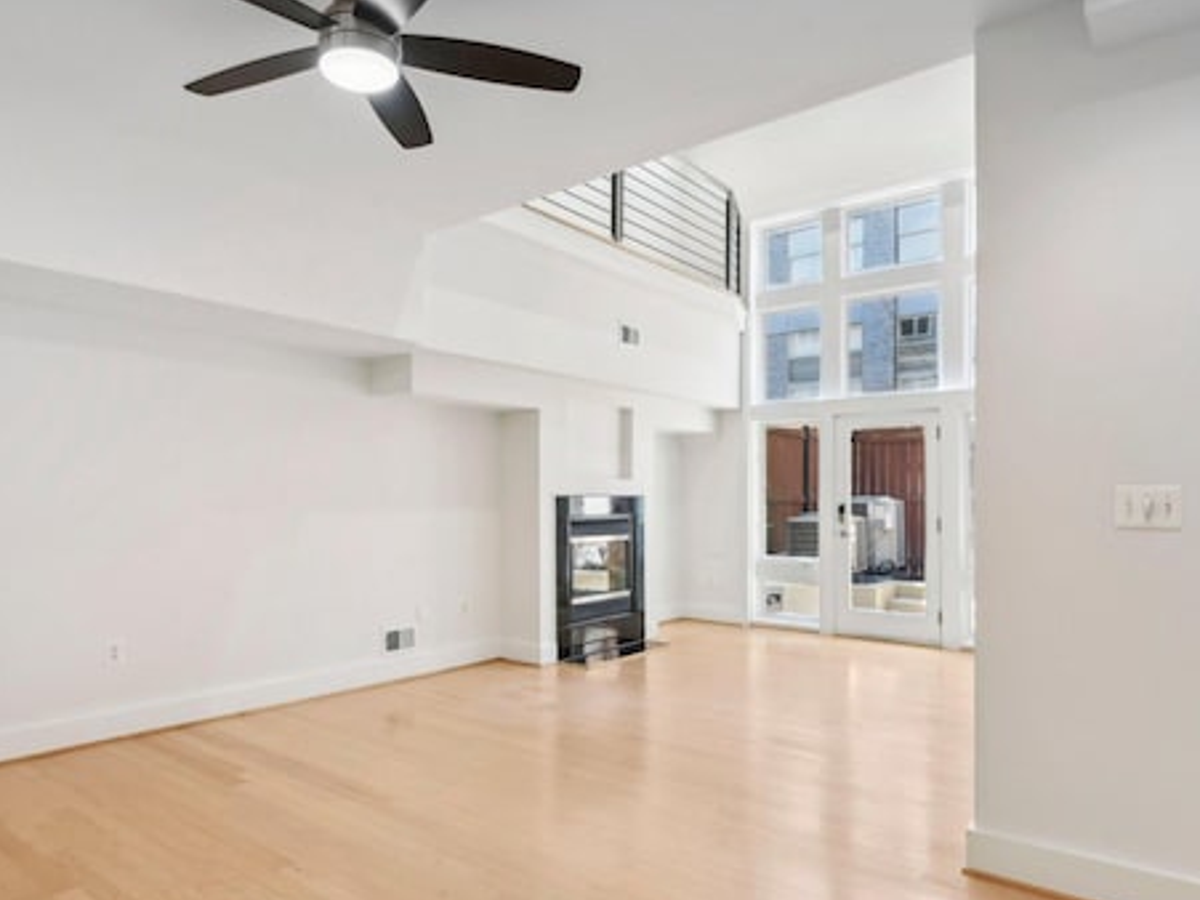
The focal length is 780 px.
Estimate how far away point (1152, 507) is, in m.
2.311
